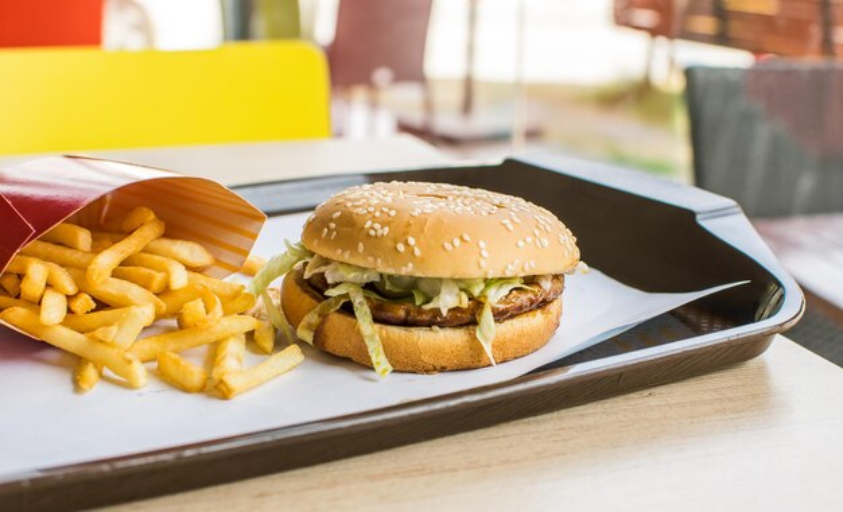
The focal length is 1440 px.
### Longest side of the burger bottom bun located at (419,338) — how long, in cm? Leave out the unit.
9.0

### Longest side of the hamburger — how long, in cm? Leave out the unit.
11.9

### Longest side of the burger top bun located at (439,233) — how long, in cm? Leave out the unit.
9.8

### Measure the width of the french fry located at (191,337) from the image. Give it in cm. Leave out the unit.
0.6

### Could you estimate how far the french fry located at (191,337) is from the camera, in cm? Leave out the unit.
51.2

